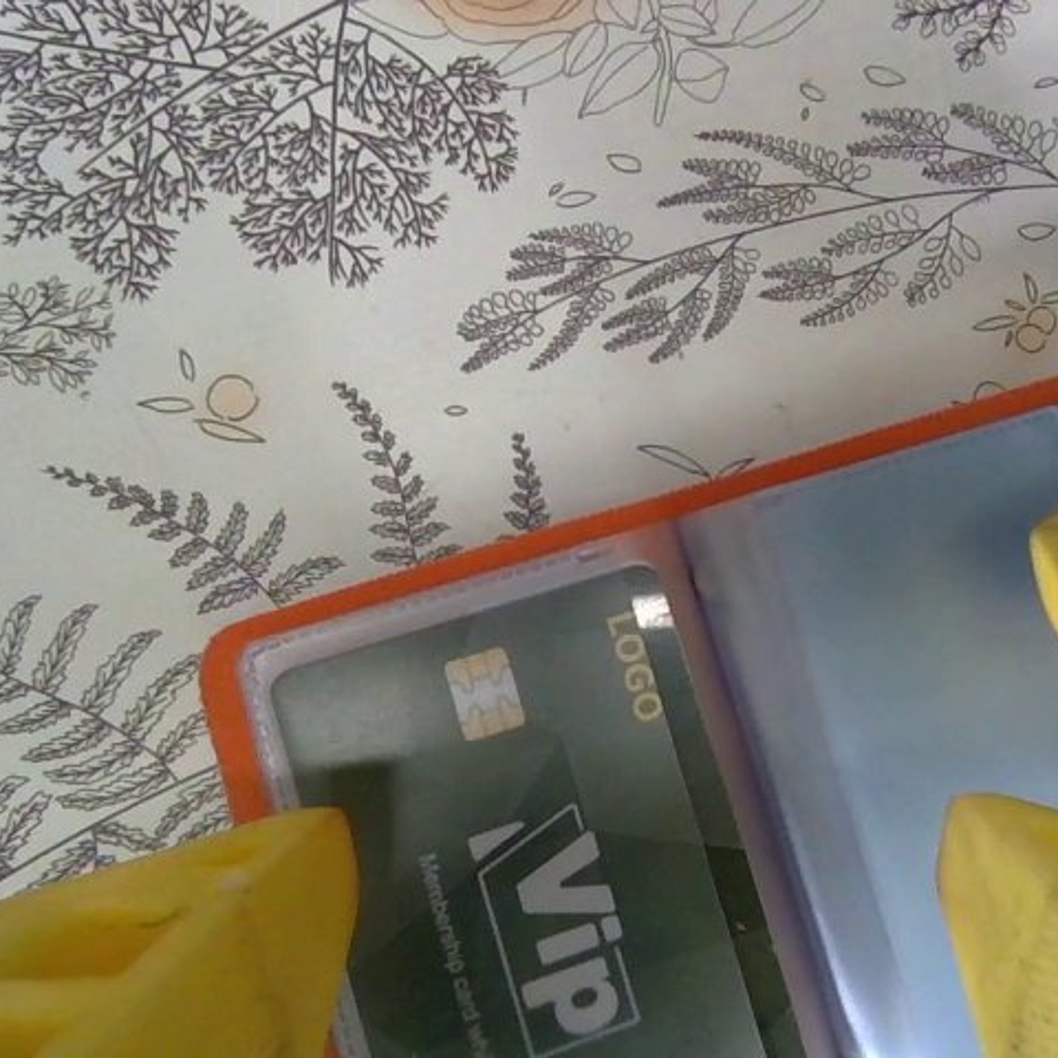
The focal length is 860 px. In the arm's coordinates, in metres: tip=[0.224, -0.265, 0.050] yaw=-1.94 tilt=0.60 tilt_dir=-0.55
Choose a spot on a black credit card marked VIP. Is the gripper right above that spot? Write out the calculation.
Black credit card marked VIP: pixel (567, 975)
Going straight down, the gripper lands at: (625, 808)
Error right in the picture ≈ -0.008 m
Error up in the picture ≈ -0.021 m
Picture right, in the arm's axes = (cos(yaw), sin(yaw)) = (cos(-1.94), sin(-1.94)) = (-0.361, -0.933)
Picture up, in the arm's axes = (-sin(yaw), cos(yaw)) = (0.933, -0.361)
Move = error right · picture right + error up · picture up = -0.008 · (-0.361, -0.933) + (-0.021) · (0.933, -0.361) = (-0.017, 0.015) m
New position = tip + move = (0.224, -0.265) + (-0.017, 0.015) = (0.207, -0.250) m
Distance to move = √((-0.017)² + 0.015²) = 0.023 m
Lined up (within 0.02 m)? 0.023 ≥ 0.02, so no
